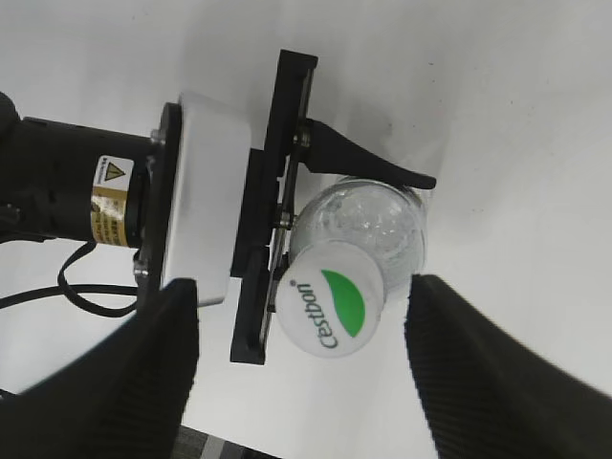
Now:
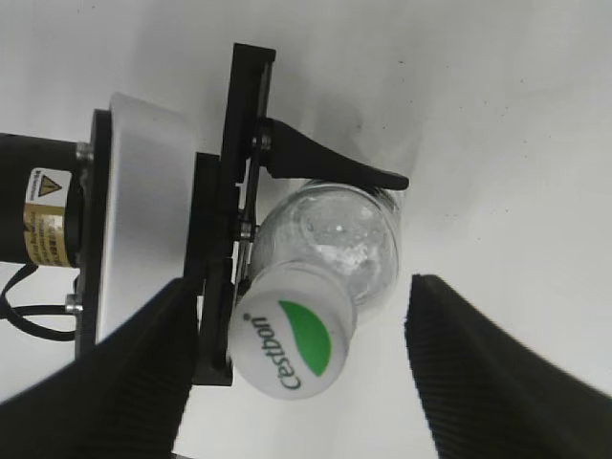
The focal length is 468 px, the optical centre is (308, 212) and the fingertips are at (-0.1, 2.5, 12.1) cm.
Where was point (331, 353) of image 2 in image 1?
[365, 317]
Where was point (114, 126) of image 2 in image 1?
[184, 117]
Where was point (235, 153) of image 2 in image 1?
[278, 149]
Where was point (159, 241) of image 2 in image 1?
[217, 217]
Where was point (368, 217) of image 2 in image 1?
[397, 213]
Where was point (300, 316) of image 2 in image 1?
[339, 283]
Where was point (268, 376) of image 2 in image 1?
[309, 336]
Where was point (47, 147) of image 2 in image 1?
[111, 138]
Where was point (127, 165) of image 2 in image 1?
[194, 153]
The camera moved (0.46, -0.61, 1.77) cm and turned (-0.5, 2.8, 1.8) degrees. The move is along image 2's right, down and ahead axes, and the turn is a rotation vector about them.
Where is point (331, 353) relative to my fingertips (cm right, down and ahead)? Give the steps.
In image 1: (365, 317)
Lens distortion: small
With the camera's turn undone = (365, 317) rotated by (0.5, -2.8, -1.8) degrees = (345, 311)
Disparity in y = 311 - 353 = -42 px
Pixels from centre = 311 - 212 = 99 px
Depth = (focal length × move down - pixels from centre × move ahead) / disparity = (468 × (-0.61) - 99 × 1.77) / (-42) = (-285.48 - 175.23) / (-42) = -460.71 / (-42) = 11.0 cm
Right of the camera = (x - centre x) × depth / focal length = (331 - 308) × 11.0 / 468 = 0.5 cm
Down from the camera = (y - centre y) × depth / focal length = (353 - 212) × 11.0 / 468 = 3.3 cm
From the fingertips = (right, down, depth) - fingertips = (0.5, 3.3, 11.0) - (-0.1, 2.5, 12.1) = (0.6, 0.8, -1.1) cm
Between the fingers? yes
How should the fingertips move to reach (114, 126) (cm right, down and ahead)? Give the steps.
In image 1: (184, 117)
Lens distortion: small
With the camera's turn undone = (184, 117) rotated by (0.5, -2.8, -1.8) degrees = (156, 116)
Disparity in x = 156 - 114 = 42 px
Pixels from centre = 156 - 308 = -152 px
Depth = (focal length × move right - pixels from centre × move ahead) / disparity = (468 × 0.46 - (-152) × 1.77) / 42 = (215.28 - (-269.04)) / 42 = 484.32 / 42 = 11.5 cm
Right of the camera = (x - centre x) × depth / focal length = (114 - 308) × 11.5 / 468 = -4.8 cm
Down from the camera = (y - centre y) × depth / focal length = (126 - 212) × 11.5 / 468 = -2.1 cm
From the fingertips = (right, down, depth) - fingertips = (-4.8, -2.1, 11.5) - (-0.1, 2.5, 12.1) = (-4.7, -4.6, -0.6) cm
Between the fingers? no
